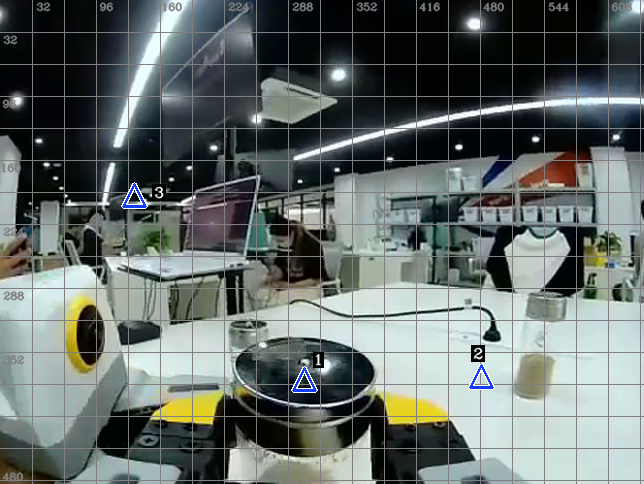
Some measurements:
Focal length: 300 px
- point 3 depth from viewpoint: 5.1 metres
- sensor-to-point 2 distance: 0.3 metres
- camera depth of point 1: 0.1 metres
